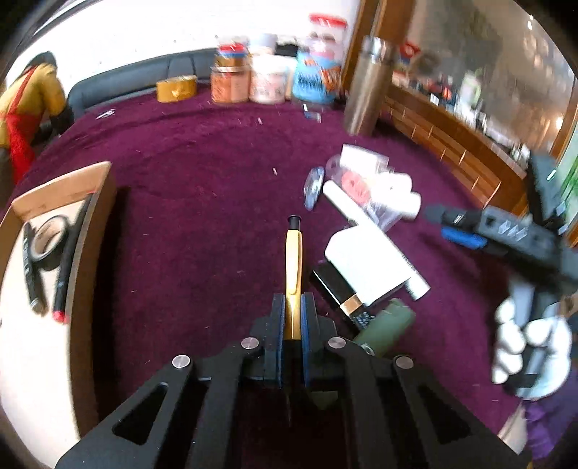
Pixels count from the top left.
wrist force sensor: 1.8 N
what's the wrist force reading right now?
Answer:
The wrist force sensor reads 1.8 N.
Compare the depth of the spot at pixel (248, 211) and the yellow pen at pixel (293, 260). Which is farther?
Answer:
The spot at pixel (248, 211)
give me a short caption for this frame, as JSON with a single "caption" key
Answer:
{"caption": "Gripper over a cluttered table with a dark purple cover"}
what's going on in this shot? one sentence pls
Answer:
A black gripper is over a purple-covered table scattered with small items, with jars along the far edge, a bin on the left and another gripper-like device on the right.
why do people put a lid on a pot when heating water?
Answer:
It traps heat and steam, so the water boils faster and uses less energy.
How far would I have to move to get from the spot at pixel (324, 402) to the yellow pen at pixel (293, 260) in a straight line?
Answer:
Approximately 0.09 m
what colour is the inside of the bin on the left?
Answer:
white
